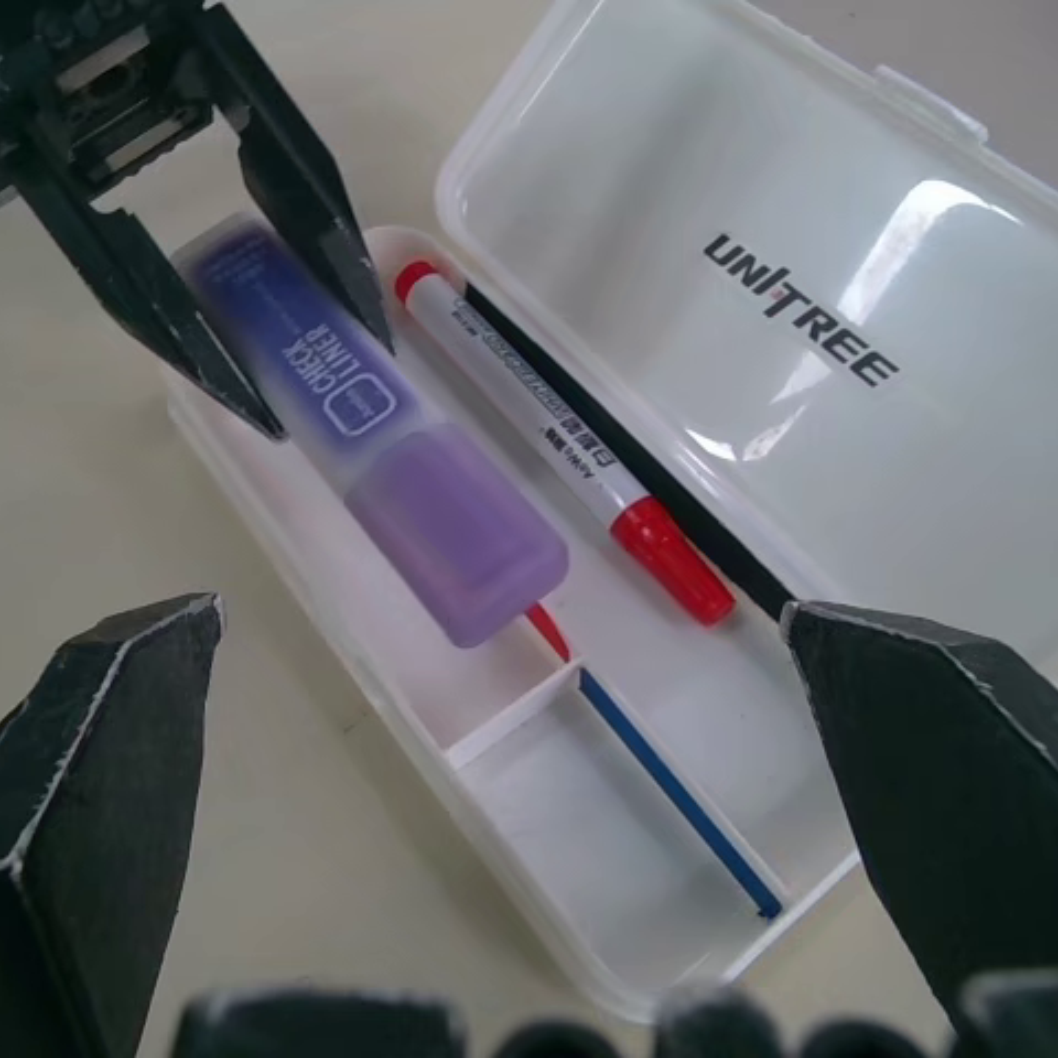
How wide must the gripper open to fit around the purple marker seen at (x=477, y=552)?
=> 0.9 inches.
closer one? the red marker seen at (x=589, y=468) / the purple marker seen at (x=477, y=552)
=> The purple marker.
